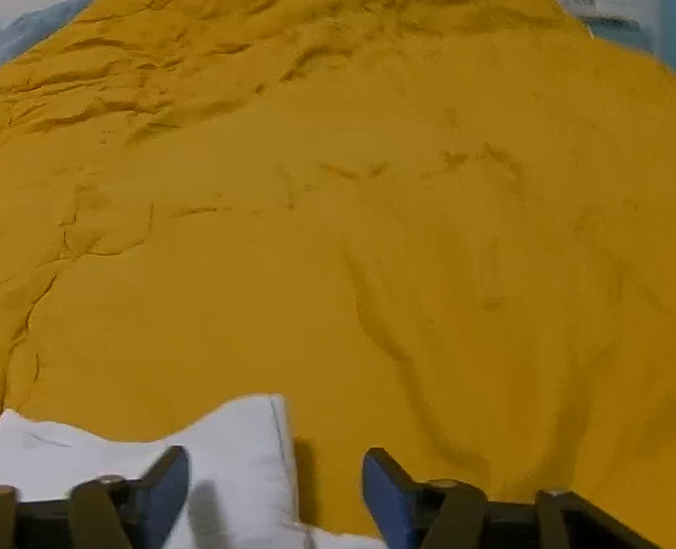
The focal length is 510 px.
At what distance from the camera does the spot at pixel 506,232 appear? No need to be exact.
About 26 cm.
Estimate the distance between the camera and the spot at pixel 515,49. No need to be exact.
About 65 cm.
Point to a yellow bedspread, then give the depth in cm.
352,218, 30 cm
